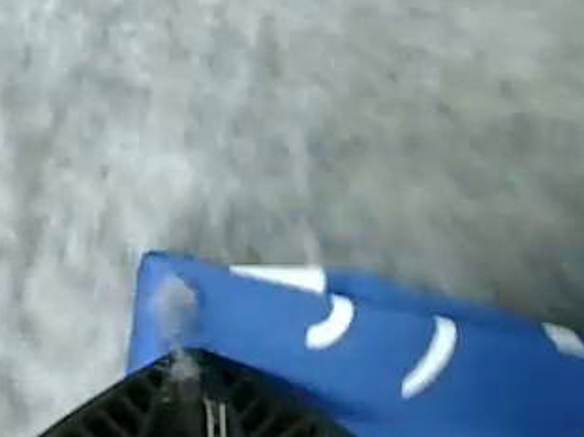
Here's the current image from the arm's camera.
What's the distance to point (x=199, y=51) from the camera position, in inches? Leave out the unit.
4.6
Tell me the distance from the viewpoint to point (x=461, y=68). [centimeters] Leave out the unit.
11.8
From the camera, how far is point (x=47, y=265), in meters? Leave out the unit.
0.126
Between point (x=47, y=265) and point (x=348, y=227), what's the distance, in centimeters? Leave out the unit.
4.5
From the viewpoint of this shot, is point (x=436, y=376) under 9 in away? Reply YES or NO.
YES
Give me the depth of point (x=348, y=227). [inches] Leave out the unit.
4.9
